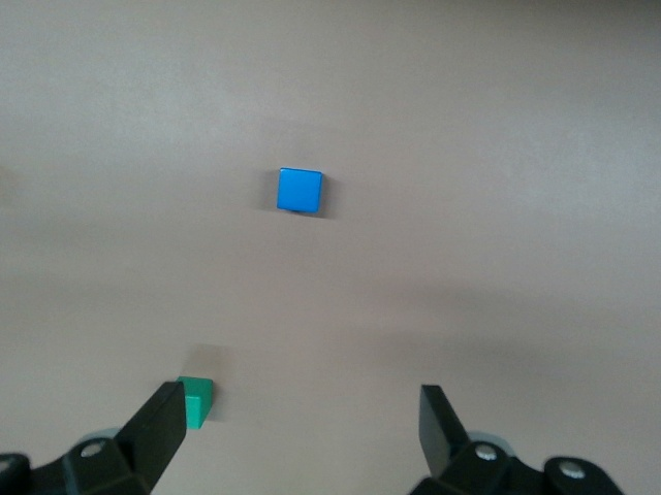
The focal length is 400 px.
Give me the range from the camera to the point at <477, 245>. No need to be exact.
54 cm
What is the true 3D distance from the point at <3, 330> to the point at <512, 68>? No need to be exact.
78 cm
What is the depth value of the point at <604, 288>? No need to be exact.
55 cm
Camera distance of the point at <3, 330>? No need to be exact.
56 cm
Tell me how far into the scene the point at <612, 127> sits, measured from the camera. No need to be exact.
52 cm
